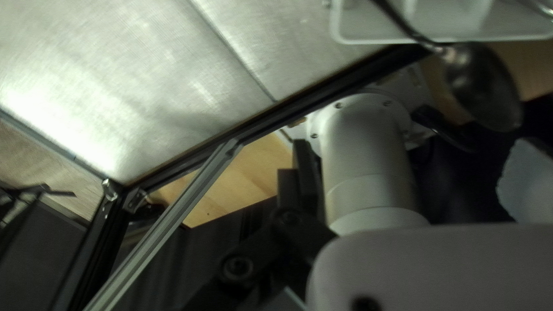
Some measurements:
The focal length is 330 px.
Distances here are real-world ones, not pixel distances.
Question: Tell me the distance between the point at (356, 243) and the point at (215, 142).
Answer: around 0.387 m

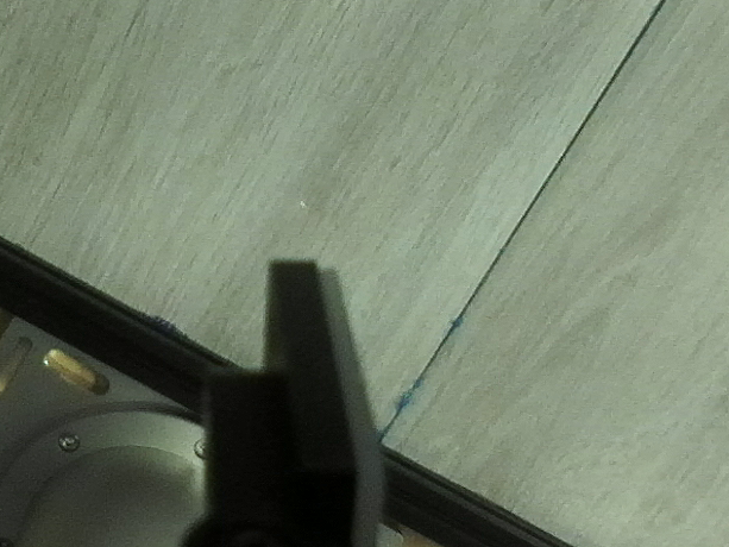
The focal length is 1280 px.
Question: Tell me the distance between the point at (438, 127) and the point at (660, 149).
Answer: around 0.084 m

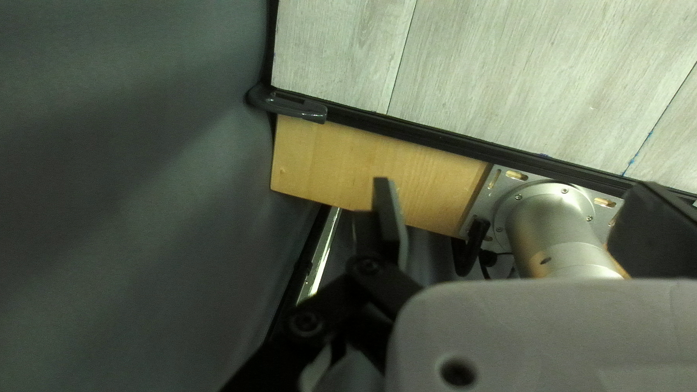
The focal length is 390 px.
Question: Tell me the distance between the point at (632, 180) and the point at (175, 333).
Answer: around 0.562 m

